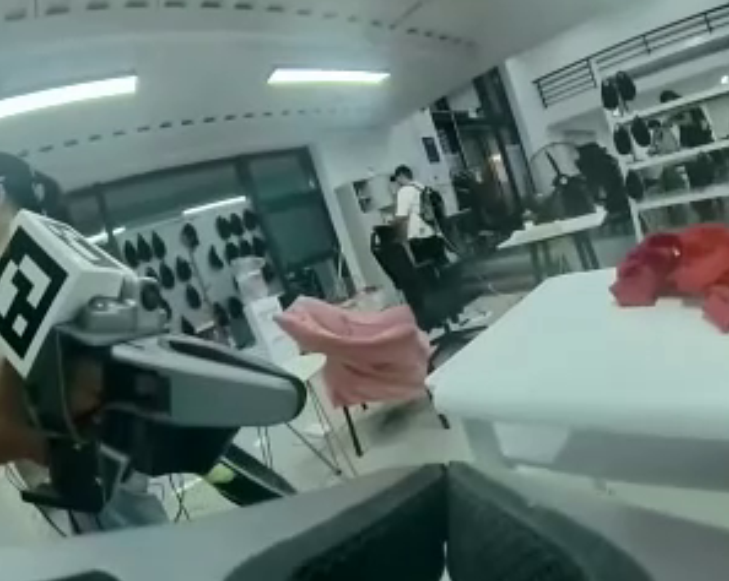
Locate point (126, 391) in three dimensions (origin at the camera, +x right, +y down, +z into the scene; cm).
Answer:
(-13.0, 5.3, 18.8)

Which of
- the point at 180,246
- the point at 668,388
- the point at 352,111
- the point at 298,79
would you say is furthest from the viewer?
the point at 352,111

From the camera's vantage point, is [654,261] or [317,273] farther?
[317,273]

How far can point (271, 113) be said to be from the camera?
4215 mm

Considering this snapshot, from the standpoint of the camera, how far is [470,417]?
55.4cm

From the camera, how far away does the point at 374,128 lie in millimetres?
5314

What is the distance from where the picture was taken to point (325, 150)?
4.883 m

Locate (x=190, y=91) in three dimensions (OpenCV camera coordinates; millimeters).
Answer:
(-1645, -1774, 3112)

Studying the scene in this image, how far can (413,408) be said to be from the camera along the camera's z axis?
2208 millimetres

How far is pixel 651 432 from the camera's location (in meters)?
0.334

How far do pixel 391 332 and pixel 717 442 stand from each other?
1.506 metres

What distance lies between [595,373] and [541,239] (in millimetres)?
1923

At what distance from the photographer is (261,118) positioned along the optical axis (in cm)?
427.1

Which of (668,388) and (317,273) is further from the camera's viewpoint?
(317,273)

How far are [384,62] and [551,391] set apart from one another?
4.013 m

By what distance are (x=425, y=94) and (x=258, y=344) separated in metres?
3.759

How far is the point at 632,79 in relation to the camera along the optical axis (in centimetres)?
242.4

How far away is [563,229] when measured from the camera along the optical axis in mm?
2105

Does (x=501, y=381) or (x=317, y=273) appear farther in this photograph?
(x=317, y=273)

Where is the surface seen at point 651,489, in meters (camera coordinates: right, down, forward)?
(0.913, 0.678, 0.902)

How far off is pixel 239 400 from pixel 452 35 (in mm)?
4174

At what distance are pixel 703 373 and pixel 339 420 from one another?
2294mm

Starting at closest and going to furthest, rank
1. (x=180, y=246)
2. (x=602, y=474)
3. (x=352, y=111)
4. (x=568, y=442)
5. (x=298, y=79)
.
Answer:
1. (x=602, y=474)
2. (x=568, y=442)
3. (x=298, y=79)
4. (x=180, y=246)
5. (x=352, y=111)
